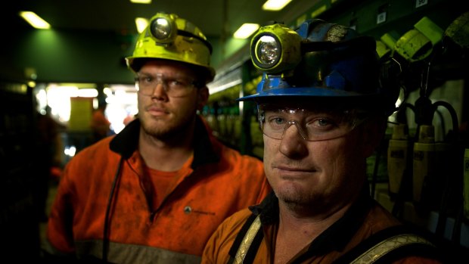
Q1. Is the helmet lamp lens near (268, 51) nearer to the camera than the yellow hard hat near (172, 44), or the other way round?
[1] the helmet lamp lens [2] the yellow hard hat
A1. 1

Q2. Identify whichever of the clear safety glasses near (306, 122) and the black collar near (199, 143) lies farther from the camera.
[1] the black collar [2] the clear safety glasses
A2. 1

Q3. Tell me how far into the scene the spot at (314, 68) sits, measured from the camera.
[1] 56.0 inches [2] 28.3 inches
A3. 2

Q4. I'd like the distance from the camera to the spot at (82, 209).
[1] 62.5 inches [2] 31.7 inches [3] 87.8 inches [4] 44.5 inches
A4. 4

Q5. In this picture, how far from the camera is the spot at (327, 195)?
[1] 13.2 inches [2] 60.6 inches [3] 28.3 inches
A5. 3

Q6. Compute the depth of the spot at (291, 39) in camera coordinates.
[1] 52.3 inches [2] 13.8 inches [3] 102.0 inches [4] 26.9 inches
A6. 4

